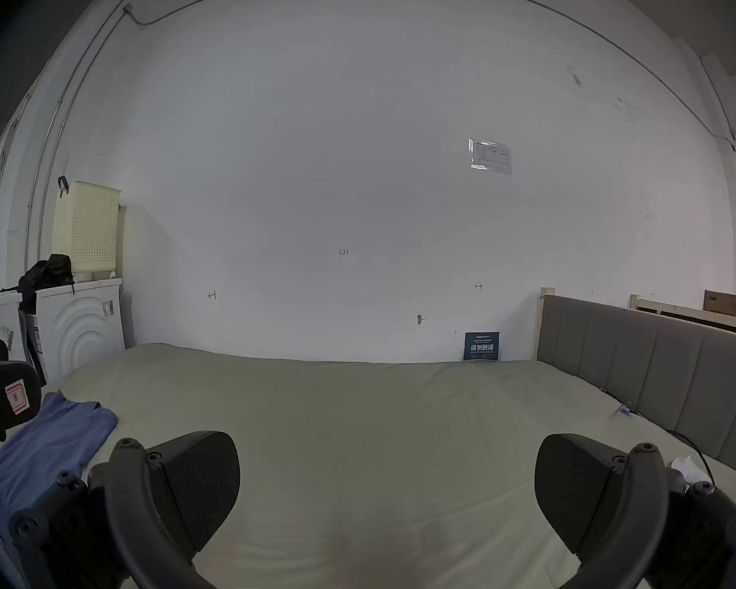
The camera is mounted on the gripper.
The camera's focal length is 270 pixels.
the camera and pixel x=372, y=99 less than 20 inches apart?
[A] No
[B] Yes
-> A
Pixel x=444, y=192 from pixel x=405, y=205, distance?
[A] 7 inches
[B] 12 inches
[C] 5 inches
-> A
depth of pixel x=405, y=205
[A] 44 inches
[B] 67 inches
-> A
